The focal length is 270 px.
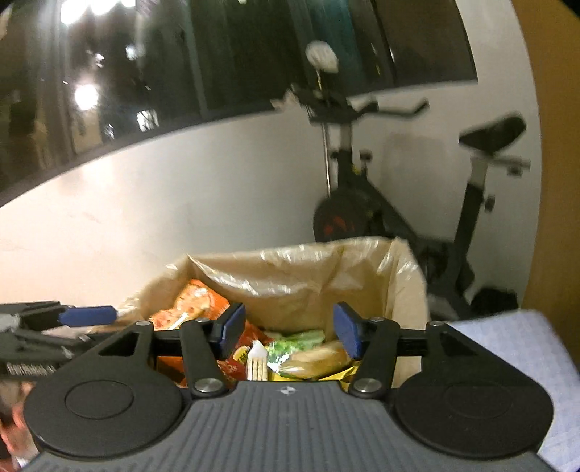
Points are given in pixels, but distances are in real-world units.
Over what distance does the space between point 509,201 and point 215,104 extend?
4.542 feet

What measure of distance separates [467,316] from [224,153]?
4.127 feet

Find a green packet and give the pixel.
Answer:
(295, 339)

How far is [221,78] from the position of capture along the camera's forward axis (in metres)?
1.188

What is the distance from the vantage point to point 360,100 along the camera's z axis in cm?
126.2

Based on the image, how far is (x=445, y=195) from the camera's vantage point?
3.328 feet

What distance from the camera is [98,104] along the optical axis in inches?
35.55

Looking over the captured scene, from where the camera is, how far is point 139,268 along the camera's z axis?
101.7 cm

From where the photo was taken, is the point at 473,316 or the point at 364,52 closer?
the point at 473,316

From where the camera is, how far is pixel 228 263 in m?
0.327

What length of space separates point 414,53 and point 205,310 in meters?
1.294

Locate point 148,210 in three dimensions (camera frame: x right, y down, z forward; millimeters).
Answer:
(-578, -125, 1023)

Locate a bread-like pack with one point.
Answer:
[319,357]

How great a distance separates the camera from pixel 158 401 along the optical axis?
0.047m

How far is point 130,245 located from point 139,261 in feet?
0.257

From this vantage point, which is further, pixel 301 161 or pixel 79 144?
pixel 301 161

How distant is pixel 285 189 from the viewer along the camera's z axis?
1411 millimetres

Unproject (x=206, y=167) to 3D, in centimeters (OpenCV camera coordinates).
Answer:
(-36.3, -33.3, 116.0)
